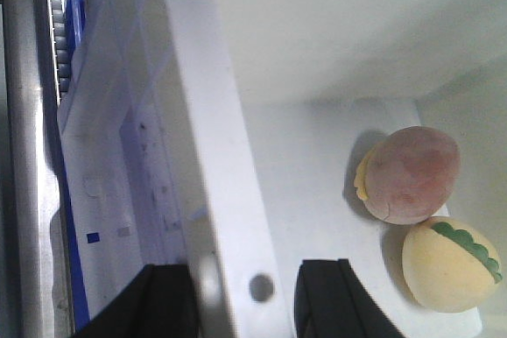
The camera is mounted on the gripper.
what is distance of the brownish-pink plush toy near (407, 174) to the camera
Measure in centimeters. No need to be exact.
Looks like 35 cm.
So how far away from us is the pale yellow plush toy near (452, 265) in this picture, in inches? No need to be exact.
Maybe 13 in.
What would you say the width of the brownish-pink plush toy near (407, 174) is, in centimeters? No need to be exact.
9 cm or so.
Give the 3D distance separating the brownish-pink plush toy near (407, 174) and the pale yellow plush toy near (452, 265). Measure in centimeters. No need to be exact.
~8 cm
